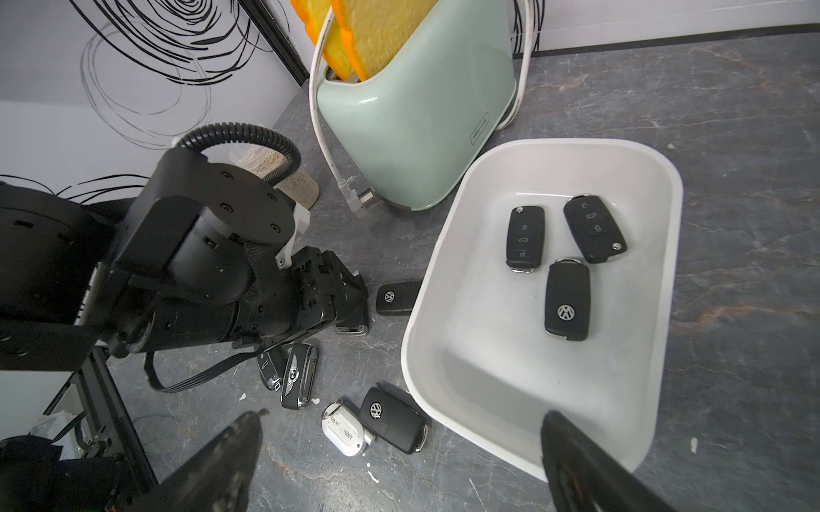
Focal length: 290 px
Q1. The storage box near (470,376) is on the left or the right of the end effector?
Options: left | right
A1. right

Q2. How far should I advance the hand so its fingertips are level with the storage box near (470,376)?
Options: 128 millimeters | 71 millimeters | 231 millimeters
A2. 128 millimeters

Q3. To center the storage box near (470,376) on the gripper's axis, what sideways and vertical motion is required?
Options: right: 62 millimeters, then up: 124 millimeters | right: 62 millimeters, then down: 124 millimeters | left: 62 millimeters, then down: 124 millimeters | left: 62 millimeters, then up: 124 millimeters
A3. right: 62 millimeters, then down: 124 millimeters

